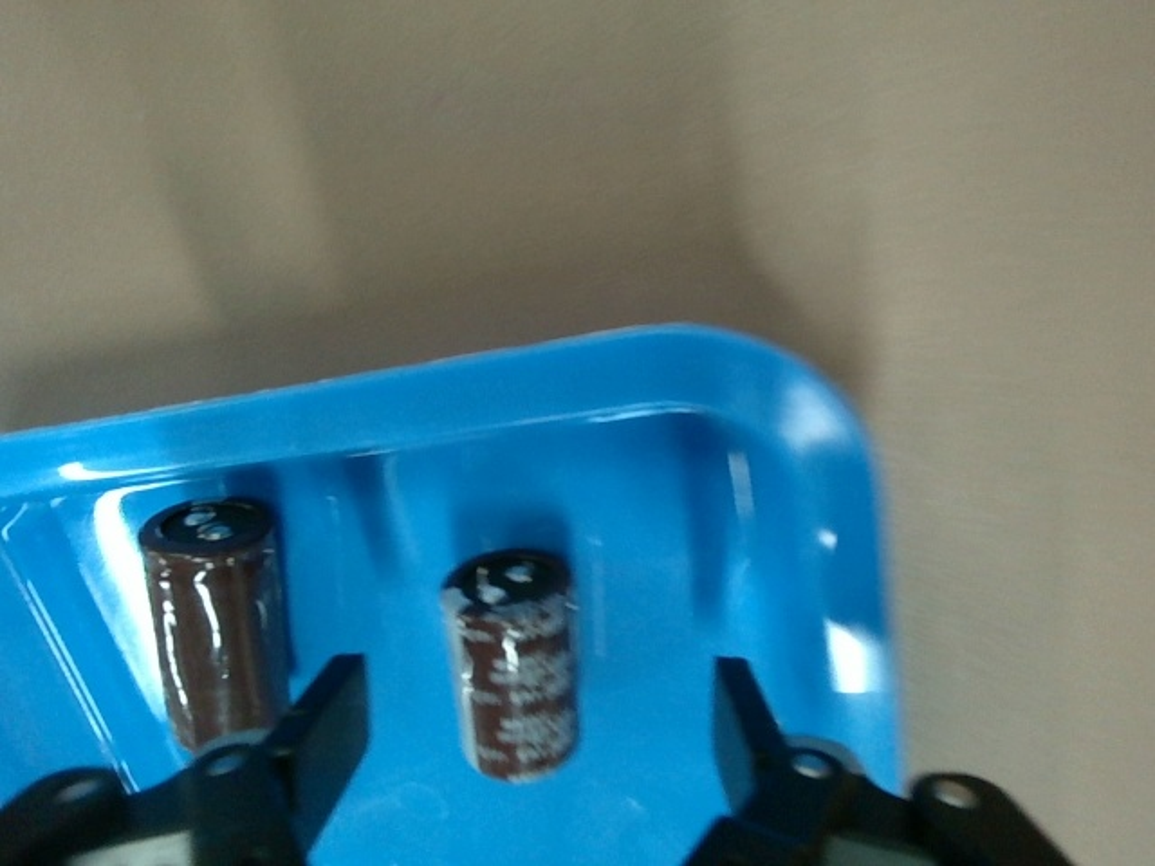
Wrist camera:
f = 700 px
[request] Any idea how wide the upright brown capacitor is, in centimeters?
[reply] Approximately 2.8 centimeters
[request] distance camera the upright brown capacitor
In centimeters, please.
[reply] Approximately 15.6 centimeters
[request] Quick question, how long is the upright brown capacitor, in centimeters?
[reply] Approximately 5.4 centimeters
